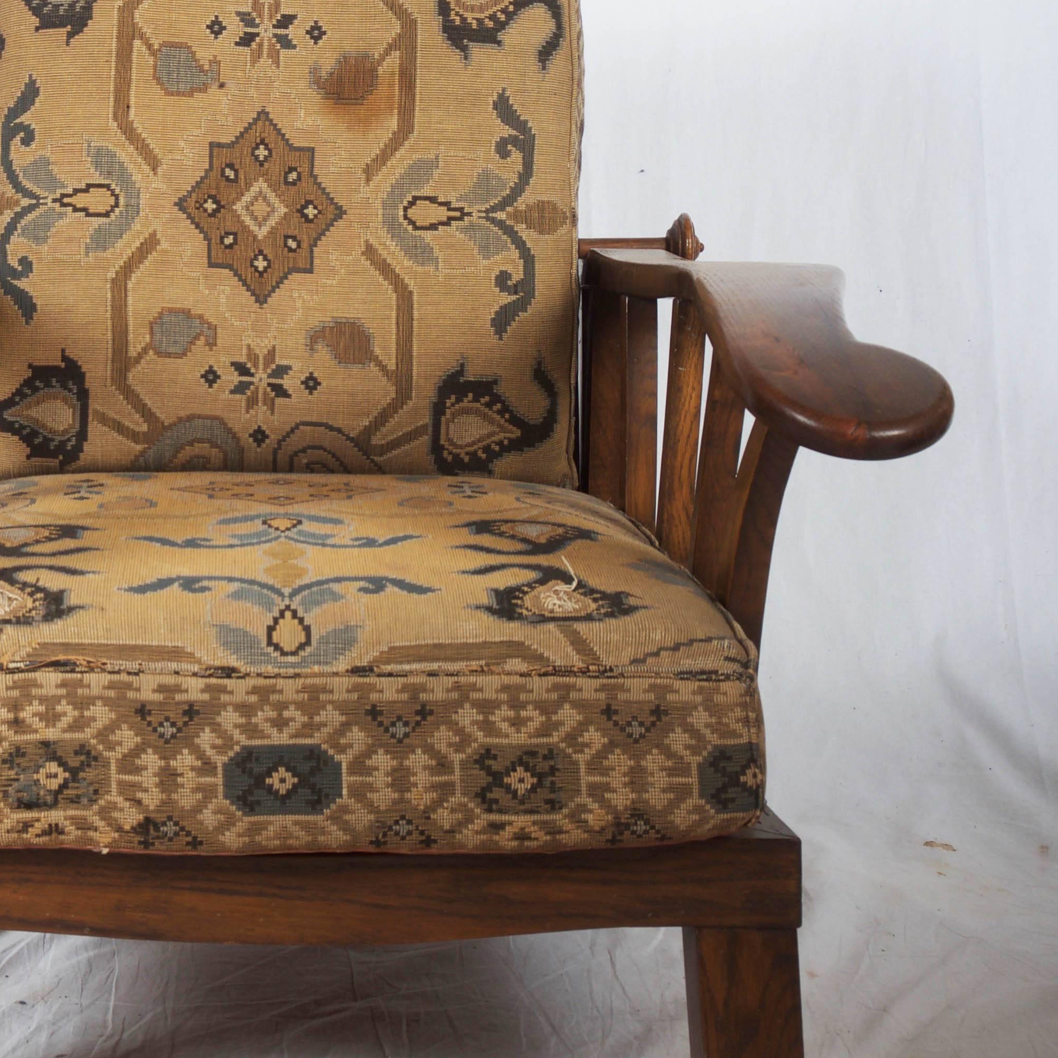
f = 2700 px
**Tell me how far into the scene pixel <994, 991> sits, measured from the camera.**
around 2.36 meters

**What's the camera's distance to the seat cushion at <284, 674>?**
around 1.89 meters

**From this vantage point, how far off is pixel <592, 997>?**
around 2.35 meters

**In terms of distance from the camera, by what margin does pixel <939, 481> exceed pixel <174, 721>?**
around 1.15 meters

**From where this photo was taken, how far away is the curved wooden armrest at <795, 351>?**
around 1.90 meters

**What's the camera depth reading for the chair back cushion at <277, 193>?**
around 2.44 meters

